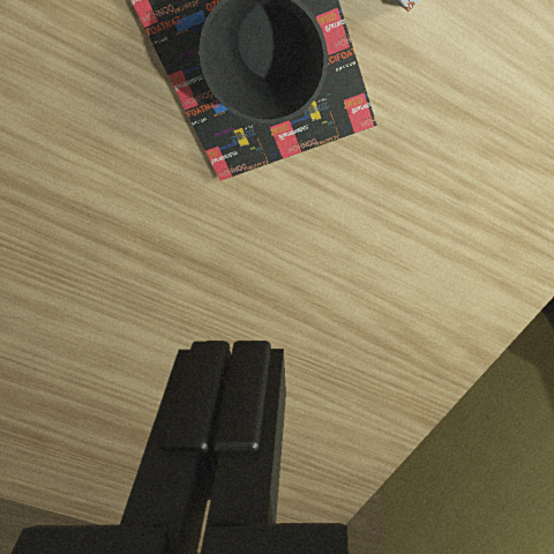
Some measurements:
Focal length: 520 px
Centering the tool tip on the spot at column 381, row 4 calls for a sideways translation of 6.5cm right.
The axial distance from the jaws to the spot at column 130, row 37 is 39.0cm.
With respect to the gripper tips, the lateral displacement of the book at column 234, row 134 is 6.1cm left.
